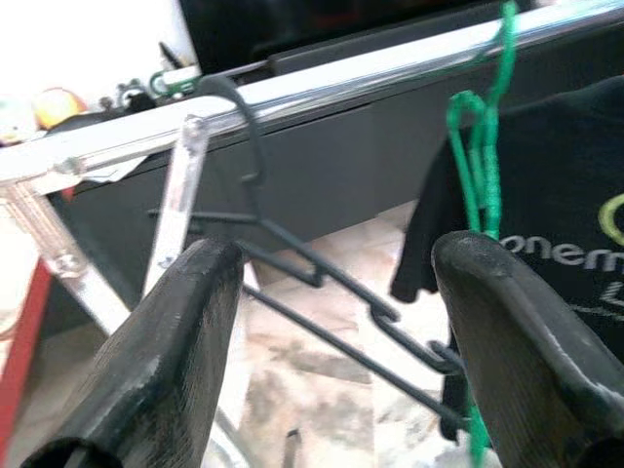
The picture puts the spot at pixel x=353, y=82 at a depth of 234 mm.
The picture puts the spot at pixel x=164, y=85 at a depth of 1048 mm.
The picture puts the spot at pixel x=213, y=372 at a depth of 76 mm.
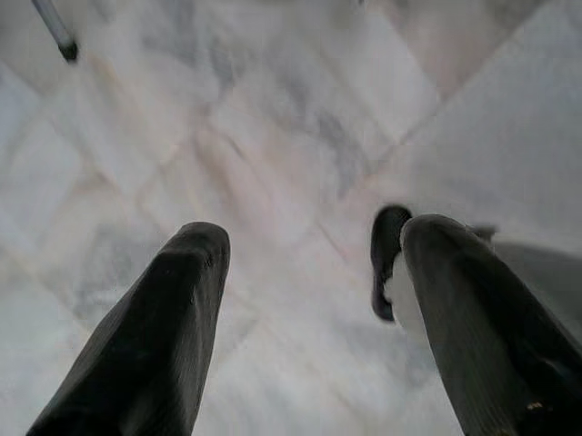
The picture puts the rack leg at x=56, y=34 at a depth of 636 mm.
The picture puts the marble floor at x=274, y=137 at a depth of 642 mm.
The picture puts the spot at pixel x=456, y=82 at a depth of 602 mm.
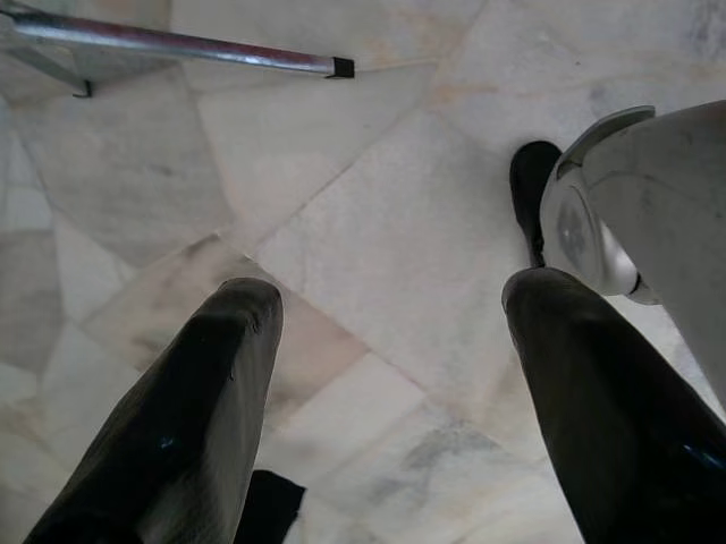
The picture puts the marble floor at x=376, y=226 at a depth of 639 mm.
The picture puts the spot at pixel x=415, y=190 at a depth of 616 mm.
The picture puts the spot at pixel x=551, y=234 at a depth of 340 mm.
